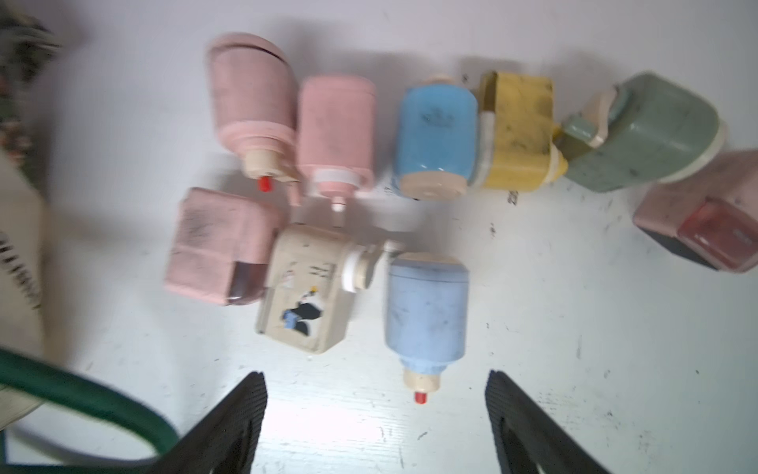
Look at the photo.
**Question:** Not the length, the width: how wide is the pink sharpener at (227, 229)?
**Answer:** around 70 millimeters

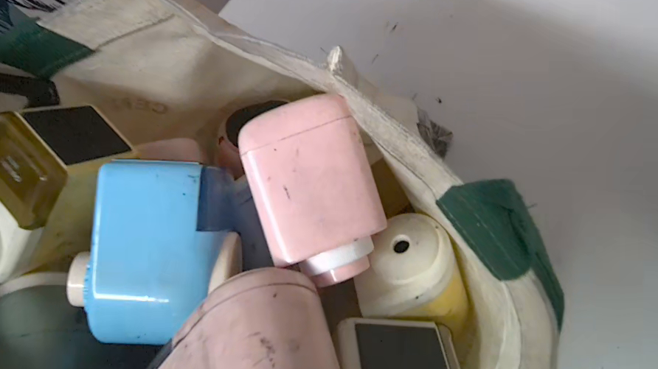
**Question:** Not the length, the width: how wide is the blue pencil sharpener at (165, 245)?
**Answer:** around 69 millimeters

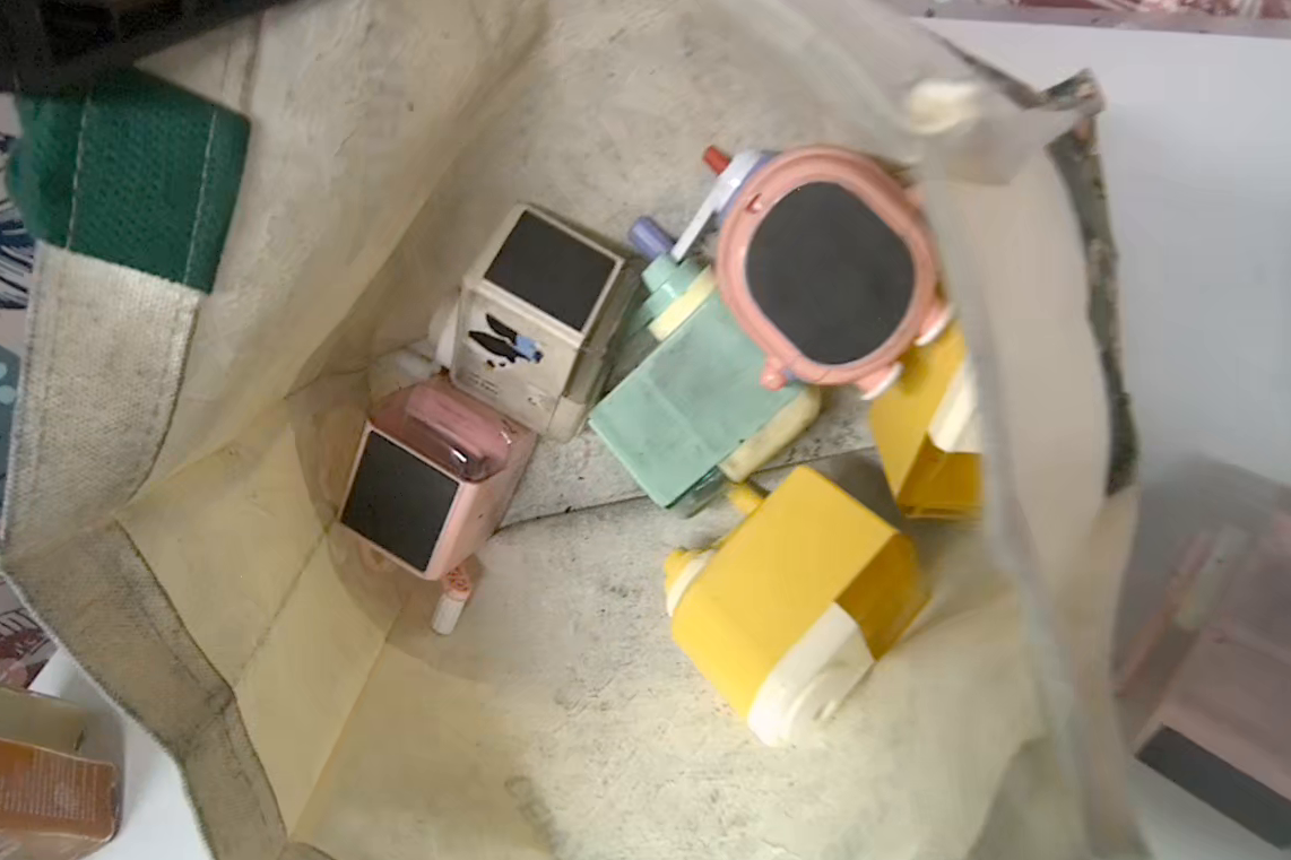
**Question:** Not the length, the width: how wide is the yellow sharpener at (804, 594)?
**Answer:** around 83 millimeters

